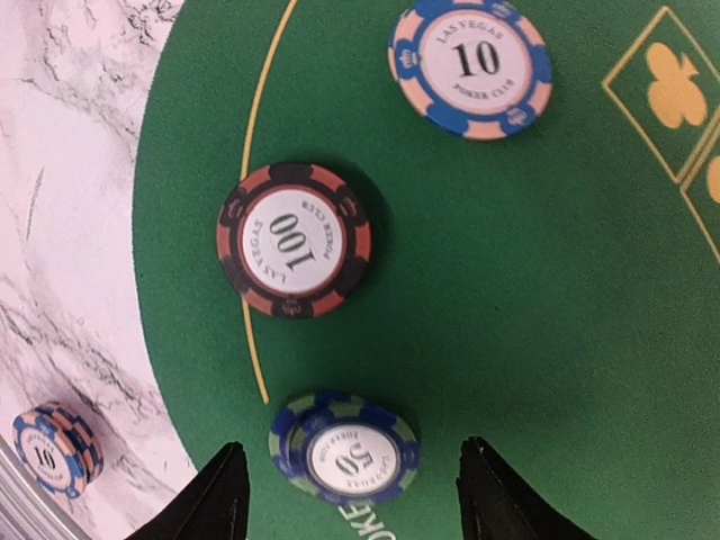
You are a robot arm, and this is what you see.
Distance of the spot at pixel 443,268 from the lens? approximately 105 millimetres
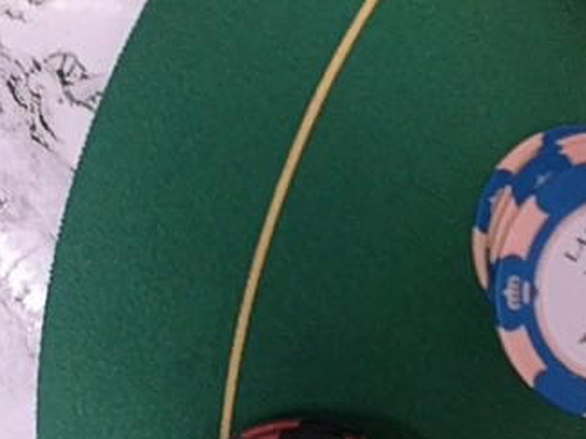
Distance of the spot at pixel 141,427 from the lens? approximately 108 millimetres
